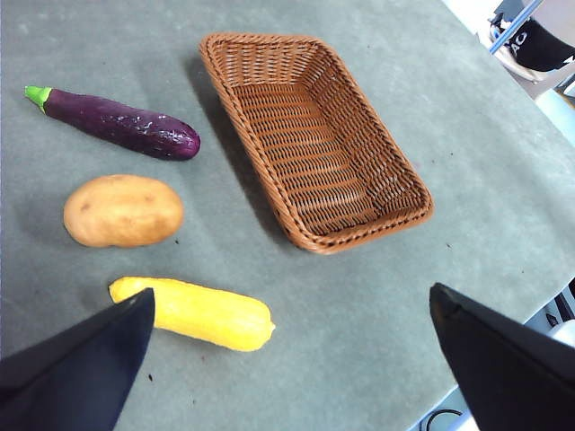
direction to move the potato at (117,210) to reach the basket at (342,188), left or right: right
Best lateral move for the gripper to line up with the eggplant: left.
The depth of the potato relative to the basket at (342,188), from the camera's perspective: closer.
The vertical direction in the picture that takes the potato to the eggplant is up.
